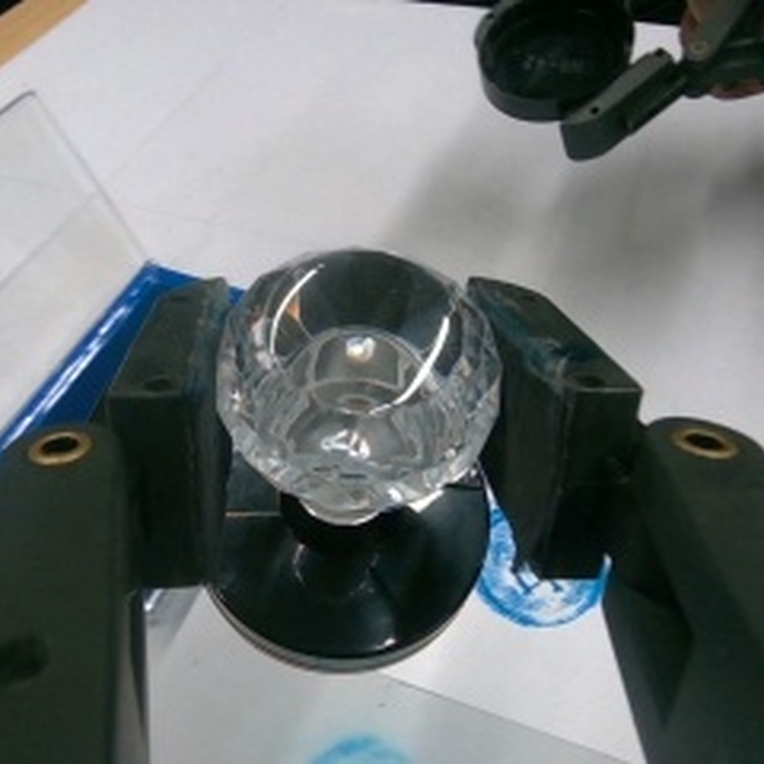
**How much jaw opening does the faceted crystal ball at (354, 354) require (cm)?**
~3.9 cm

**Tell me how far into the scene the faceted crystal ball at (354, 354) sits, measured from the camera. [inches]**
~3.7 in

